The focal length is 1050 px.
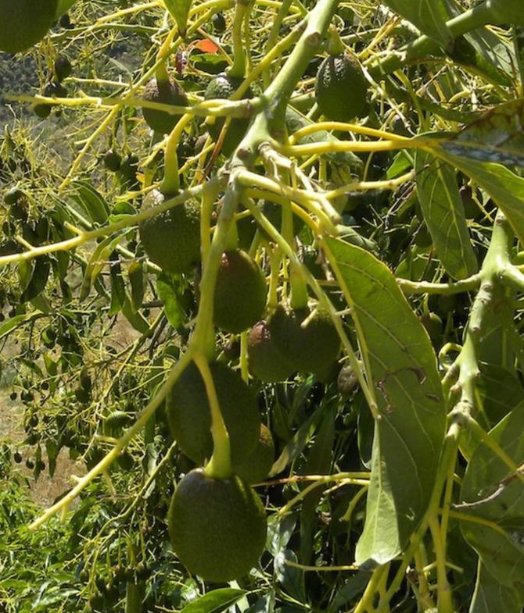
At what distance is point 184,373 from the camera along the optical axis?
674 mm

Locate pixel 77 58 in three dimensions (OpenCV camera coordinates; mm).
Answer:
(-496, -665, 2796)

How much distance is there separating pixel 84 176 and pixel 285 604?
100 cm

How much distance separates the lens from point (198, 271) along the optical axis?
2.83 feet

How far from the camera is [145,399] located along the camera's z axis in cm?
241

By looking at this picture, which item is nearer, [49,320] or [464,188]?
[464,188]

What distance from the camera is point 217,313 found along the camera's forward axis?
69cm

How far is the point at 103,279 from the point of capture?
3.17m

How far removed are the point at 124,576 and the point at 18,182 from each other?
36.7 inches

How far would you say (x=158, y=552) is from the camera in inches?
107

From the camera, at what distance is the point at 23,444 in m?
3.31

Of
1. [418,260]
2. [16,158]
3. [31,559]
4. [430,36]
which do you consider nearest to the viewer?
[430,36]

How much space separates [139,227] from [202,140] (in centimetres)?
64

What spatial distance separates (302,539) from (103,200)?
0.84m

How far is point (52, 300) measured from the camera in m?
3.03

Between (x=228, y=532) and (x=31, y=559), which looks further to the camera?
(x=31, y=559)

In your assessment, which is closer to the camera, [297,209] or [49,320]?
[297,209]

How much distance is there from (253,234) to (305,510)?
3.23 ft

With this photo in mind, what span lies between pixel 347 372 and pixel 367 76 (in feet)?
1.24

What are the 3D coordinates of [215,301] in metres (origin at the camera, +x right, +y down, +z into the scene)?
(-0.03, 0.00, 0.69)

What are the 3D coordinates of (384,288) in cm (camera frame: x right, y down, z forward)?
(8, -1, 70)

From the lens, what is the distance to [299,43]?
691mm

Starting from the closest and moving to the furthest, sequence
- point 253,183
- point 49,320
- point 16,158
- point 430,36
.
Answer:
point 253,183 < point 430,36 < point 16,158 < point 49,320
